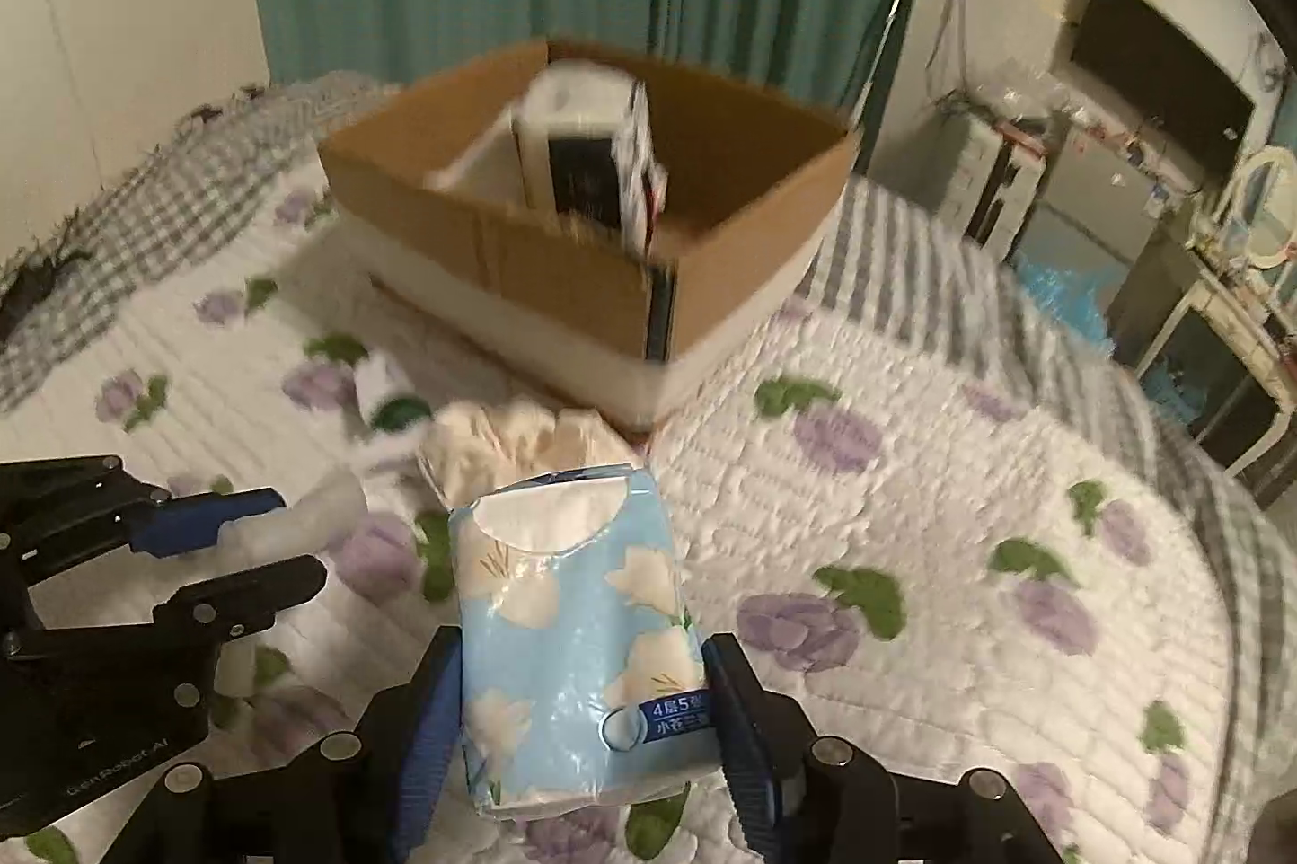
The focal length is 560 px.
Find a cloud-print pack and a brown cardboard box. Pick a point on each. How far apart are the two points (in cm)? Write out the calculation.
Cloud-print pack: at (585, 683), depth: about 10.4 cm
Brown cardboard box: at (759, 165), depth: about 27.1 cm
Gap in the image plane: about 25.2 cm
Depth gap = 27.1 - 10.4 = 16.7 cm
Distance = sqrt(gap in the image plane^2 + depth gap^2) = sqrt(25.2^2 + 16.7^2) = 30.2 cm
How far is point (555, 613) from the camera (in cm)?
11.2
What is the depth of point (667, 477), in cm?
25.5
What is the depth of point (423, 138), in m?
0.270
